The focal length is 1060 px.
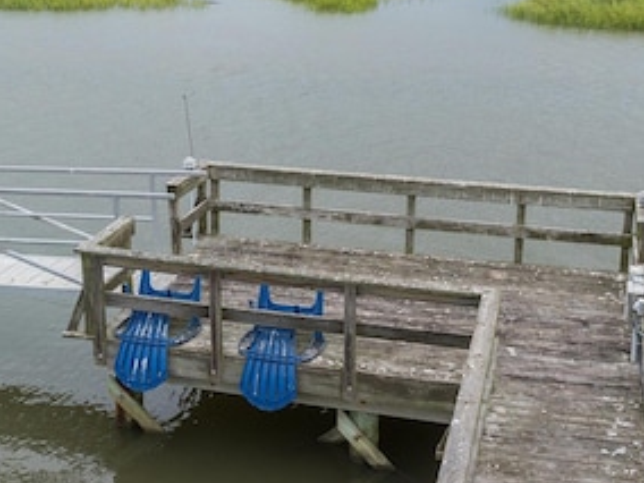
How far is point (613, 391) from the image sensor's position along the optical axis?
719 centimetres

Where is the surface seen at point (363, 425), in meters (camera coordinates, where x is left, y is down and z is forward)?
(-0.33, 1.47, 8.64)

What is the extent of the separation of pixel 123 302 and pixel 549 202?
4025mm

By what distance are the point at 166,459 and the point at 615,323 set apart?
3.89 meters

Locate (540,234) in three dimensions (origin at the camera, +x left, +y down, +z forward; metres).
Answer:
(-2.01, -0.07, 9.80)

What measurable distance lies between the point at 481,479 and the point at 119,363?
11.9ft

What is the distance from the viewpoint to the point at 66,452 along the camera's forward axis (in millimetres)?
9302

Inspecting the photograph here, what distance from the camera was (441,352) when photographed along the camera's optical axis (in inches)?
346

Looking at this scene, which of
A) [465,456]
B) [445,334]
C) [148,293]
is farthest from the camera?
[148,293]

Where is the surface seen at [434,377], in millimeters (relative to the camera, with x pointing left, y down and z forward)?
(-861, 1040, 8242)

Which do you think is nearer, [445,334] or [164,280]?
[445,334]

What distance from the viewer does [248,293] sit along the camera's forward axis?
9.76m

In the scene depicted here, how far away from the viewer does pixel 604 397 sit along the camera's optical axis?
7098 millimetres

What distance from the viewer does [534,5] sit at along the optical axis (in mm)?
31420

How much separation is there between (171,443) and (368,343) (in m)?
1.96

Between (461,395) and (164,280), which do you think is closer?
(461,395)

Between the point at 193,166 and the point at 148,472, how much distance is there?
3.12 meters

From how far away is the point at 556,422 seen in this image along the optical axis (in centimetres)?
679

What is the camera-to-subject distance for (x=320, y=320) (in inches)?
319

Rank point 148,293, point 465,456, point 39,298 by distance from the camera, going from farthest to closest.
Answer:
1. point 39,298
2. point 148,293
3. point 465,456

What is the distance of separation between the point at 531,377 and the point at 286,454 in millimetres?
2566

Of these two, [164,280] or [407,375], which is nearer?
[407,375]

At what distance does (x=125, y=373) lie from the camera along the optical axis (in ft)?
28.4
